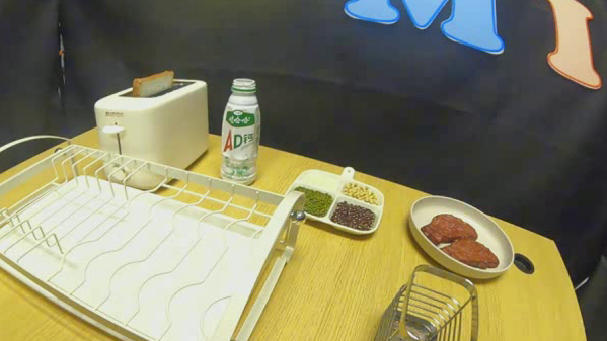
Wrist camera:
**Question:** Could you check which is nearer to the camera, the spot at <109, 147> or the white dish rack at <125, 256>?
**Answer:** That's the white dish rack at <125, 256>.

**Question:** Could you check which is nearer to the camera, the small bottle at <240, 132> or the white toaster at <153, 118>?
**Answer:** That's the white toaster.

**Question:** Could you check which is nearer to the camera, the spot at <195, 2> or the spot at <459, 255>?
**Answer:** That's the spot at <459, 255>.

